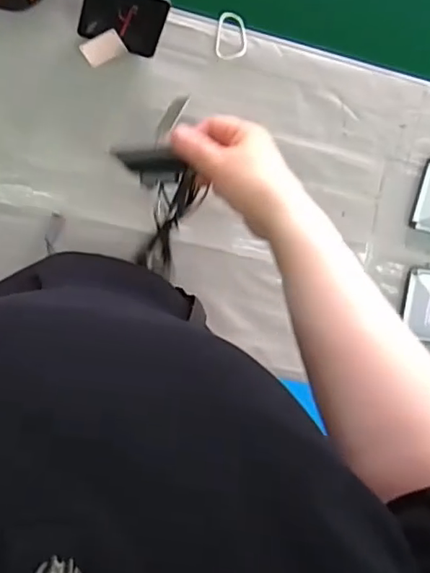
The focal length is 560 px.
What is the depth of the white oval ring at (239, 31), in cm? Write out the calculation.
Opposite edges: (230, 11), (230, 61)
Actual size: about 4.9 cm
Size in the image = 61 - 11 = 50 px
Distance = focal length * actual size / size in the image = 560 * 4.9 / 50 = 54.9 cm
